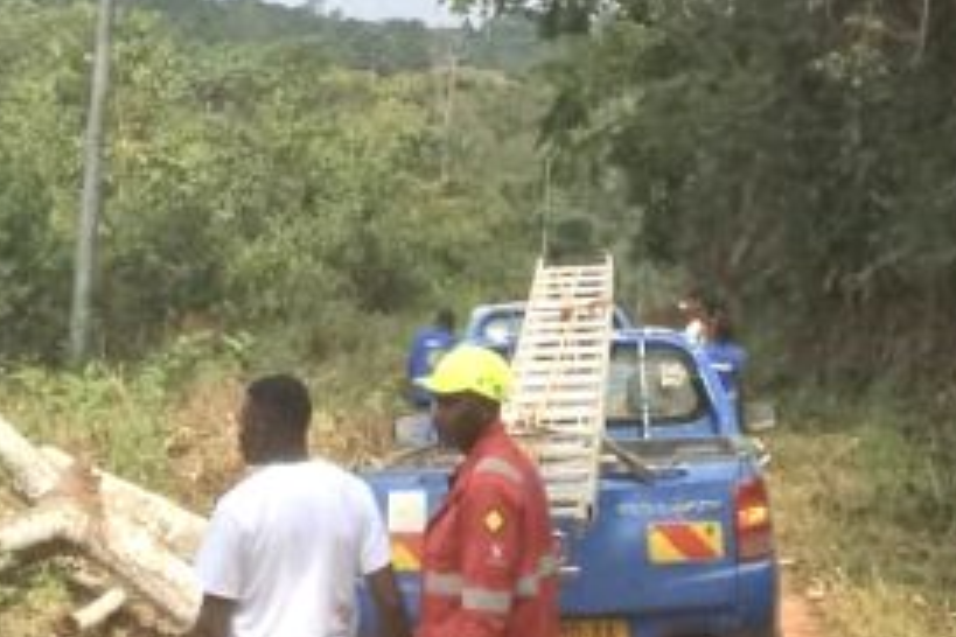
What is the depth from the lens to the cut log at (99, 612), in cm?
1005.5
